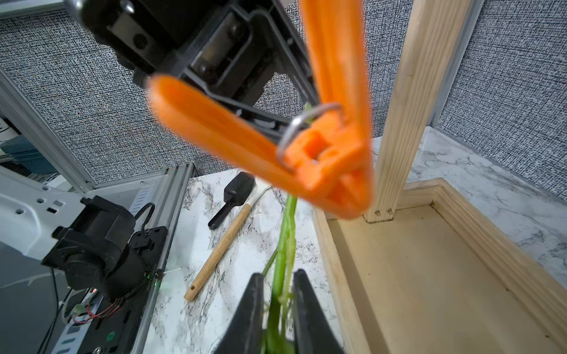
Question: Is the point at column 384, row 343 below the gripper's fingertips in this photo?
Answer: yes

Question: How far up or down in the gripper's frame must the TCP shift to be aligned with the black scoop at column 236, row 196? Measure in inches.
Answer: 6.0 in down

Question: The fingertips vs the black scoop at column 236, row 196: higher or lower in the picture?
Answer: lower

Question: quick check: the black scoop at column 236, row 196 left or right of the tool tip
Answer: left

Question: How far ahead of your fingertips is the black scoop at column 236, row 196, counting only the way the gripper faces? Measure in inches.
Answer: 12.1 in

